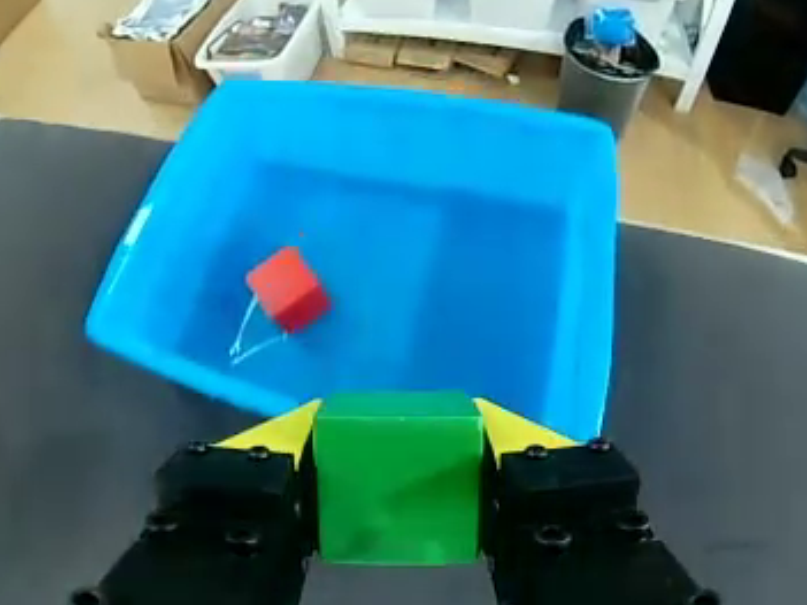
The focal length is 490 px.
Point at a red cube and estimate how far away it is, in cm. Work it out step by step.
Position in the image: (286, 286)
Opposite edges: (267, 258), (309, 322)
Size in pixels = sqrt((309 - 267)**2 + (322 - 258)**2) = 77 px
Real size ~ 3.9 cm
Depth = focal length * real size / size in pixels = 490 * 3.9 / 77 = 24.8 cm
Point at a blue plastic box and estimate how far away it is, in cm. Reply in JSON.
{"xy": [449, 217], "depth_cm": 28.1}
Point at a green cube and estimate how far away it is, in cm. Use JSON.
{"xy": [396, 454], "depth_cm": 8.9}
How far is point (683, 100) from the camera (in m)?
1.258
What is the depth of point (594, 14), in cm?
110.1
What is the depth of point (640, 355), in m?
0.233
